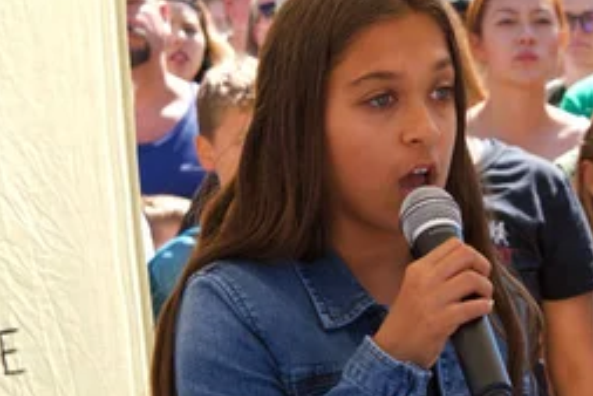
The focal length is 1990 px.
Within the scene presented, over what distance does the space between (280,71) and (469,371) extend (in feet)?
1.34

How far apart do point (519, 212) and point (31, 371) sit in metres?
0.93

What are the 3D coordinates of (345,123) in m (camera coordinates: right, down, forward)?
(0.05, -0.08, 2.11)

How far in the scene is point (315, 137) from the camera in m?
2.13

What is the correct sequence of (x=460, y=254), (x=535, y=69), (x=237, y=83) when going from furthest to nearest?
(x=535, y=69) → (x=237, y=83) → (x=460, y=254)

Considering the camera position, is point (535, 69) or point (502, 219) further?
point (535, 69)

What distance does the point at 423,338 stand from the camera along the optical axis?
6.26 ft

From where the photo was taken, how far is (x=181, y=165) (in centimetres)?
542

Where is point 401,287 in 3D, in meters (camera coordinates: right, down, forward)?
(0.11, 0.09, 2.00)

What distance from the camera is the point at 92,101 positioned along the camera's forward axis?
3.75 meters

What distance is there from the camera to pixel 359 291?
2.12 metres

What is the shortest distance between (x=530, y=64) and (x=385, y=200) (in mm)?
3079

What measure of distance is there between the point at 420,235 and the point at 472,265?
0.09 metres

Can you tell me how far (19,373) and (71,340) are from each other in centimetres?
11

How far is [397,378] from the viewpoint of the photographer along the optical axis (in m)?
1.91

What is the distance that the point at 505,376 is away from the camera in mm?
1979

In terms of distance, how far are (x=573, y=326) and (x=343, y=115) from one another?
1616mm

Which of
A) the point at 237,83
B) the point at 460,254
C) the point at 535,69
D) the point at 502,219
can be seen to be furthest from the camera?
the point at 535,69

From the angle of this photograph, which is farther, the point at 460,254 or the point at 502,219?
the point at 502,219

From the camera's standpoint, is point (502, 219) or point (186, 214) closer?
point (502, 219)

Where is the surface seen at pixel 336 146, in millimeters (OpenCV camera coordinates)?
(42, -55, 2115)

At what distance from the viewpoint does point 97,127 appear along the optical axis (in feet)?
12.3

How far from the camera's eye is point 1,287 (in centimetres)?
362
